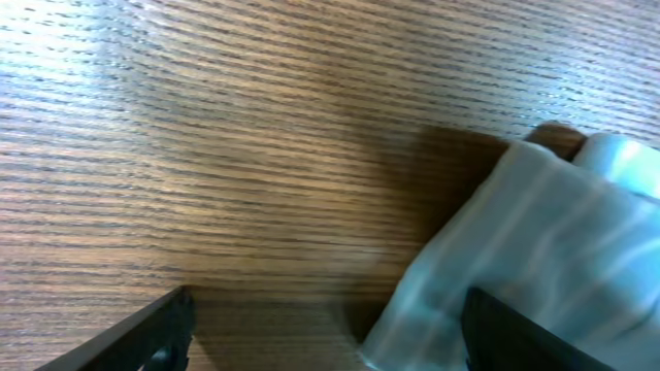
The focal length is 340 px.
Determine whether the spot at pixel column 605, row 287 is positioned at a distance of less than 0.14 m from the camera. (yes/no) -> Yes
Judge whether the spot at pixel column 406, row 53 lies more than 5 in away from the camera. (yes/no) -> No
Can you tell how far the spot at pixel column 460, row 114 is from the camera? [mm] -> 92
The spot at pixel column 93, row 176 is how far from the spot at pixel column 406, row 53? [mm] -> 83
